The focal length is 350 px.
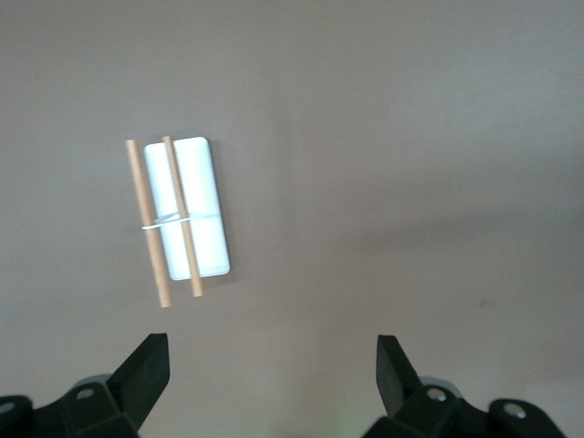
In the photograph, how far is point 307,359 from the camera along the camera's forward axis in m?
0.670

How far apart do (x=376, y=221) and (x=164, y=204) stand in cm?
37.1

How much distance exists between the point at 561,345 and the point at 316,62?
0.690 m

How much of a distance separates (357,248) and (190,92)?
394 mm

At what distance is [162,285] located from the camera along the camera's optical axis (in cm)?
51.6

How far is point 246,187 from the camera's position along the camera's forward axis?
0.617 meters

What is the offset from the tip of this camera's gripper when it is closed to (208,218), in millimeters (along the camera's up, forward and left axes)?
(70, 455, 141)

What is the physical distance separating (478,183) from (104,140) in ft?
2.147

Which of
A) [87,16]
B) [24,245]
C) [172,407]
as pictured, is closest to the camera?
[87,16]

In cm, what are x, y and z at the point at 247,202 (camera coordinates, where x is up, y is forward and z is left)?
(3.7, 62.2, 8.3)

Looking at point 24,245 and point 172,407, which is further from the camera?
point 172,407

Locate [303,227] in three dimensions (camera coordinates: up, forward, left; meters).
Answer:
(-0.008, 0.629, -0.015)

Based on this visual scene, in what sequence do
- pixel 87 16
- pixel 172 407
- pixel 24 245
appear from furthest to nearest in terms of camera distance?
pixel 172 407, pixel 24 245, pixel 87 16

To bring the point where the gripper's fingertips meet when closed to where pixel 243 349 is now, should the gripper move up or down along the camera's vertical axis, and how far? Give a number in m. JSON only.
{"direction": "down", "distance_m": 0.178}

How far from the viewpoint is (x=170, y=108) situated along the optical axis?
0.596 meters

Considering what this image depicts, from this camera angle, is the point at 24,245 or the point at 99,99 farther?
the point at 24,245

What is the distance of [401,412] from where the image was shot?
0.096 m

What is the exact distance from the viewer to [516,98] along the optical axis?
593mm

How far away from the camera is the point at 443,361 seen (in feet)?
2.198

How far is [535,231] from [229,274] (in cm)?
55.6

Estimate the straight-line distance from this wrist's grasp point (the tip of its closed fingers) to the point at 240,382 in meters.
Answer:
0.577

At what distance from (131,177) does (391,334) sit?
549 mm

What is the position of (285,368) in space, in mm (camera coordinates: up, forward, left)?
(-277, 672, 19)

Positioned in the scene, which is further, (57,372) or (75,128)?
(57,372)

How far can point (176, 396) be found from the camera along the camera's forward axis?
0.682 m

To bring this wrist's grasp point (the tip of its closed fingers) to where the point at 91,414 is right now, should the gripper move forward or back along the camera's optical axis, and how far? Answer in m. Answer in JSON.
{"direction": "back", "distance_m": 0.070}

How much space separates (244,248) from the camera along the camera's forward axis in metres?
0.635
